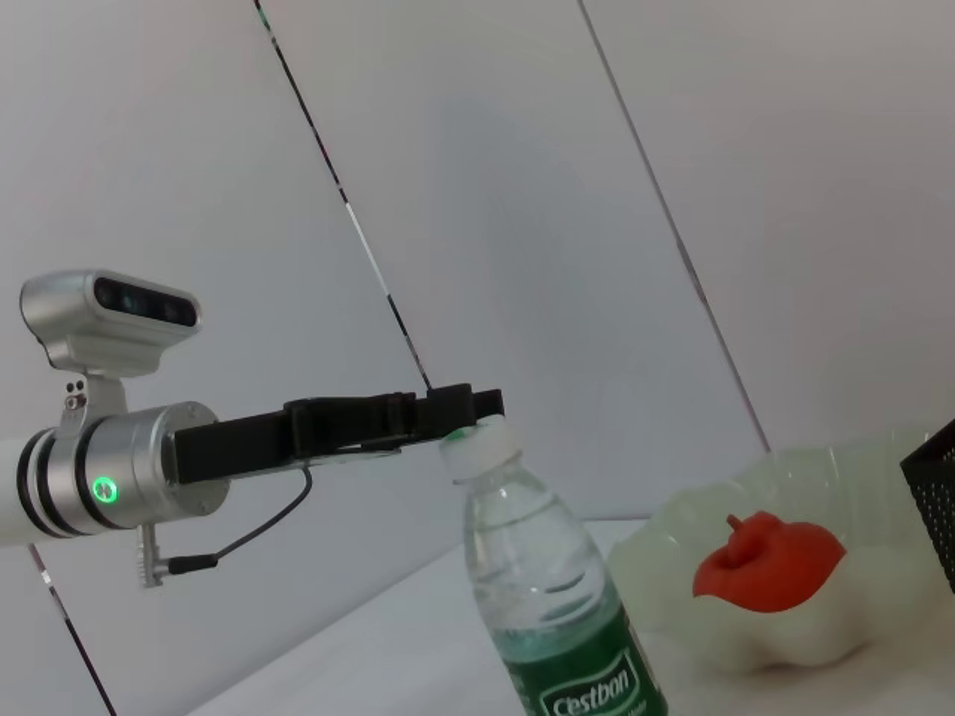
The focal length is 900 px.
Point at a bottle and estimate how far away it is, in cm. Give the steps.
Location: (545, 592)
Endpoints: (480, 609), (600, 555)
Size in pixels = √((600 − 480)² + (609 − 555)²) = 132 px
True size ≈ 5.8 cm
Depth = focal length × true size / size in pixels = 900 × 5.8 / 132 = 39.5 cm
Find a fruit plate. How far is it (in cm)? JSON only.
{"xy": [846, 488], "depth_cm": 55.0}
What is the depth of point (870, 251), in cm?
53.7
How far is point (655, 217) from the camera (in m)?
0.655
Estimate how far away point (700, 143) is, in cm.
60.0
